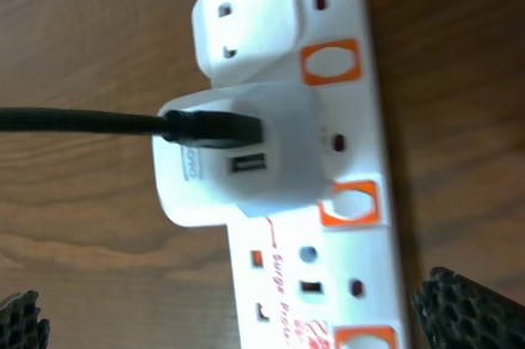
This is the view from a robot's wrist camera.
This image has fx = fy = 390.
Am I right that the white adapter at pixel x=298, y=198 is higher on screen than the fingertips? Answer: Yes.
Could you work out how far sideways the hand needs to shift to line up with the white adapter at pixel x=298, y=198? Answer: 2.6 cm to the right, roughly.
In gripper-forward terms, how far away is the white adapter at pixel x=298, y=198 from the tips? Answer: 3.9 cm in the pointing direction.
